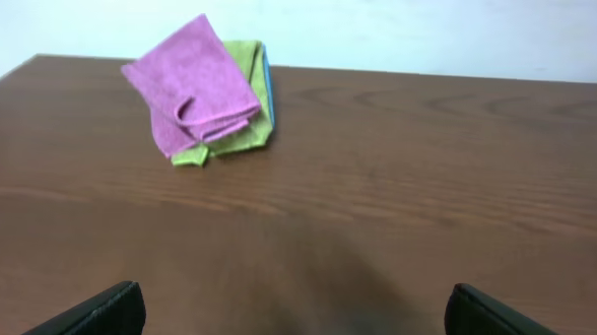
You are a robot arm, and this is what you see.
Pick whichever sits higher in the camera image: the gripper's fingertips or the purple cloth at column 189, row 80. the purple cloth at column 189, row 80
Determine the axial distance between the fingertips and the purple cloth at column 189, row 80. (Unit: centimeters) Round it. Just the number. 32
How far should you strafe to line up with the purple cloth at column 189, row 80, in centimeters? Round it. 12 to the left
